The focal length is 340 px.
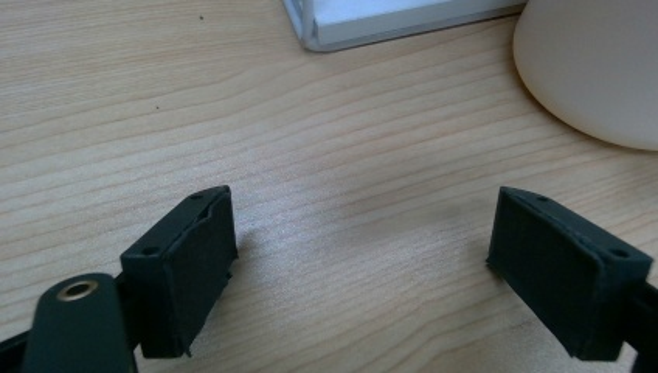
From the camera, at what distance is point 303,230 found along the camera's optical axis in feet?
0.350

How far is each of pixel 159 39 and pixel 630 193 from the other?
7.66 inches

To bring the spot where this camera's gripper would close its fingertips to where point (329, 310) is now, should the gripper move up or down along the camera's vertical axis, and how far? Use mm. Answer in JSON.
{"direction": "down", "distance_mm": 27}

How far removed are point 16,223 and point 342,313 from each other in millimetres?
108

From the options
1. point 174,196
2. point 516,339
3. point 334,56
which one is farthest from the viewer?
point 334,56

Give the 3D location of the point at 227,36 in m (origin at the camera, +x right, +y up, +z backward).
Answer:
(-0.046, 0.068, -0.151)

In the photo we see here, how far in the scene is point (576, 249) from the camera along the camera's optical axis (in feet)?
0.208

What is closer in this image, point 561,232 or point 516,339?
point 561,232

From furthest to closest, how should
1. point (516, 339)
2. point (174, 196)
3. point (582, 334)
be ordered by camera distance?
point (174, 196) → point (516, 339) → point (582, 334)

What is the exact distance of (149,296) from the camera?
0.203ft

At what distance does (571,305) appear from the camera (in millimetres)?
65

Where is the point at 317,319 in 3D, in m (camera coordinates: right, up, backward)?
(-0.003, -0.037, -0.094)

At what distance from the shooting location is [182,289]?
2.56 inches

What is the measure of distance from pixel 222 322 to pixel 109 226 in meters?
0.050

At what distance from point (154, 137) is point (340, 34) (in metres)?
0.082

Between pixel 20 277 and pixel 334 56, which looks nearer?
pixel 20 277

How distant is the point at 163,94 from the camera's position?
134 millimetres

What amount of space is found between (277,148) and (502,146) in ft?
0.268

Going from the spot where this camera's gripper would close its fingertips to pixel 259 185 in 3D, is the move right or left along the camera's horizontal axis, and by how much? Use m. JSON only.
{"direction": "left", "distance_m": 0.033}

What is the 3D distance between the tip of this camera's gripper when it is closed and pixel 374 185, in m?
0.010

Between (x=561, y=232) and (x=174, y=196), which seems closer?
(x=561, y=232)

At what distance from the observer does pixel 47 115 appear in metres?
0.129

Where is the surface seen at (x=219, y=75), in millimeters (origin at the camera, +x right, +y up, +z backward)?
(-45, 46, -139)

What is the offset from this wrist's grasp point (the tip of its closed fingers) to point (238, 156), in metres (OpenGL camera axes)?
(-0.042, 0.018, -0.007)

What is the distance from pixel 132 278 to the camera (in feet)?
0.201

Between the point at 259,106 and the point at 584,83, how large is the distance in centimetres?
11.4

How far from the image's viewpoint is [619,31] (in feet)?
0.322
